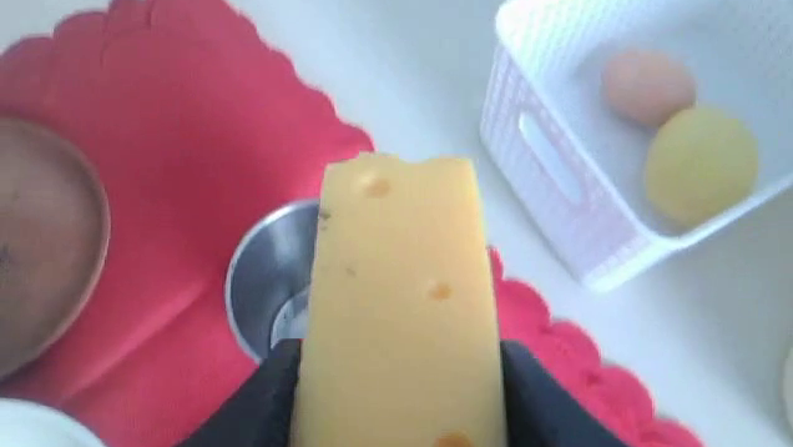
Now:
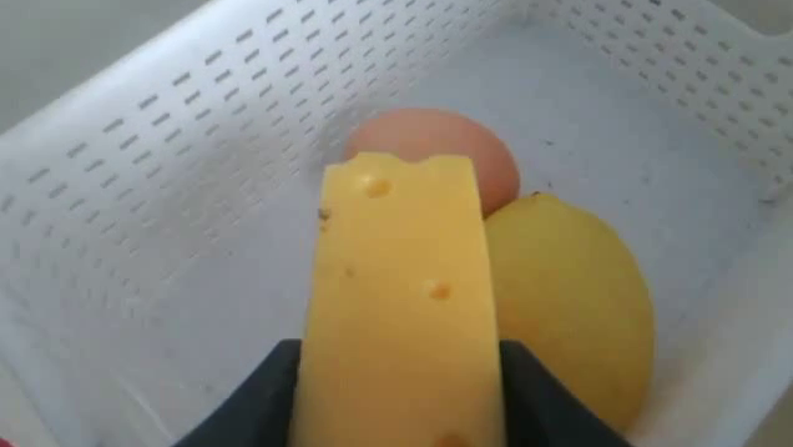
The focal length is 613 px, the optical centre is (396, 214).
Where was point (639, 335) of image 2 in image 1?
[751, 174]
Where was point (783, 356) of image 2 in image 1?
out of view
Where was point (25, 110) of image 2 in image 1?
[410, 12]
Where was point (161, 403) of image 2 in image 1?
[523, 149]
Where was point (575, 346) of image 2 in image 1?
[724, 167]
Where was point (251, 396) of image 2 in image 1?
on the gripper
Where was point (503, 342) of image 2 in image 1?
on the gripper
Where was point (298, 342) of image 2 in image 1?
on the gripper
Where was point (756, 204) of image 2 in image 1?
out of view
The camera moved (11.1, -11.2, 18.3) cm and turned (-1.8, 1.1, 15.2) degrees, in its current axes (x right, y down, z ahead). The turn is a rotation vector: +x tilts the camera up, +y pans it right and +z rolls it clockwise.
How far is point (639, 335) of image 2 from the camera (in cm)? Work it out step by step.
Match in image 1: (751, 174)
Lens distortion: small
Without the rotation = (751, 174) rotated by (1.8, -1.1, -15.2) degrees = (712, 66)
Shift in y = 66 − 335 = -269 px
Pixels from centre = 66 − 214 = -148 px
Depth = (focal length × move down − pixels from centre × move ahead) ÷ shift = (613 × (-11.2) − (-148) × 18.3) ÷ (-269) = (-6865.6 − (-2708.4)) ÷ (-269) = -4157.2 ÷ (-269) = 15.5 cm
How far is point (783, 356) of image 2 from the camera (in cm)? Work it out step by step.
Match in image 1: out of view, so can't triangulate
Estimated depth ≈ 11.4 cm
